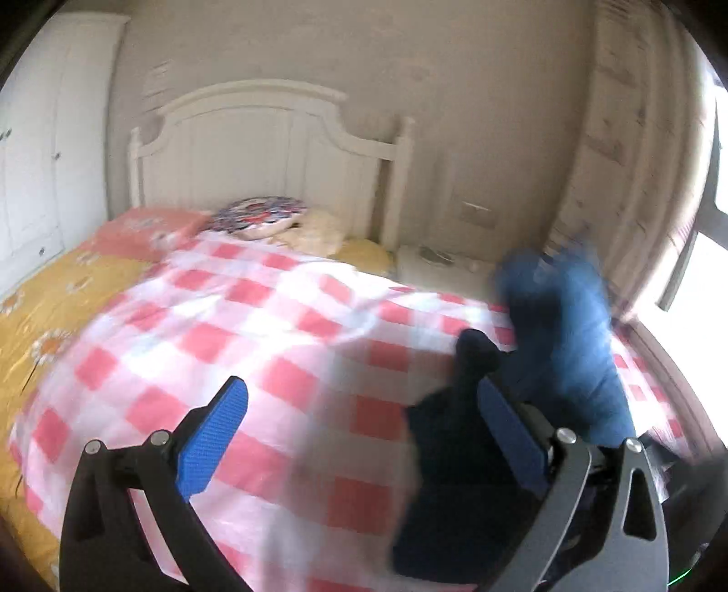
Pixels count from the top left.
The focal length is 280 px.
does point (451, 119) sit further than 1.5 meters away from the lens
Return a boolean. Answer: false
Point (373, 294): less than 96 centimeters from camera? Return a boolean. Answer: true
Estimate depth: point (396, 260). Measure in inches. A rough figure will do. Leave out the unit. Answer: 43
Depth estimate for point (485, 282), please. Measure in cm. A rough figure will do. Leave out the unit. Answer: 102
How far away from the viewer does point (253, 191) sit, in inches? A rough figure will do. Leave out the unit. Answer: 44
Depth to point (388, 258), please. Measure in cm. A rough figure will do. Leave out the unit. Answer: 109
